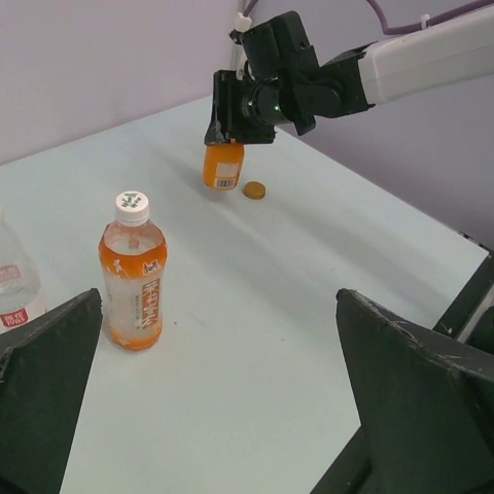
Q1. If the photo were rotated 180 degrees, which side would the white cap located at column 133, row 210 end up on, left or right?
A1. Right

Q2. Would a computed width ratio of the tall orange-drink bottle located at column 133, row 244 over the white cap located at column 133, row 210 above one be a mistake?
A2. No

